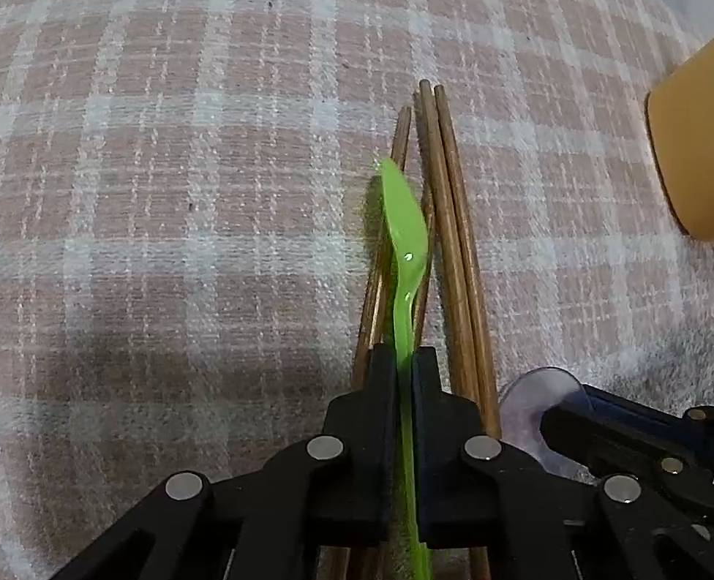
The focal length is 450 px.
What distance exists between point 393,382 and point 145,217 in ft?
0.307

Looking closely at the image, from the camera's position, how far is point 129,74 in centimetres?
13.6

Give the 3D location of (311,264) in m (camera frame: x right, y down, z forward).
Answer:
(-0.015, -0.008, 0.145)

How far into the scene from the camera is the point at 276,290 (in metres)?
0.142

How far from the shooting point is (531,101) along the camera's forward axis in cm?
17.0

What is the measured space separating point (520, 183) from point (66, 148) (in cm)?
17.1

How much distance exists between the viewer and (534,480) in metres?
0.069

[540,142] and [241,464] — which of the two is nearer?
[241,464]

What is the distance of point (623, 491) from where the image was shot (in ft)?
0.203

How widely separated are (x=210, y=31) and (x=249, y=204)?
7.2 centimetres

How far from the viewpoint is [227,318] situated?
137 millimetres

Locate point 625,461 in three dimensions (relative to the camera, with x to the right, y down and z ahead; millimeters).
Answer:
(81, 55, 114)

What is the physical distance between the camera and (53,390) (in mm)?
122

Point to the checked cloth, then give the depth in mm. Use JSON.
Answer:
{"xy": [104, 150], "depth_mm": 132}

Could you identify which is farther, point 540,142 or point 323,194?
point 540,142

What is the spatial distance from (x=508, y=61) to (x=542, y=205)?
0.067 m

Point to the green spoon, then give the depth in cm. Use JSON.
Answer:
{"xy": [407, 252], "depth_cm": 13.6}

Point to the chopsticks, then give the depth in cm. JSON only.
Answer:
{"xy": [456, 236], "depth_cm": 15.0}

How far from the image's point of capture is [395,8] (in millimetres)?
161

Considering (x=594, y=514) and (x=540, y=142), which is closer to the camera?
(x=594, y=514)
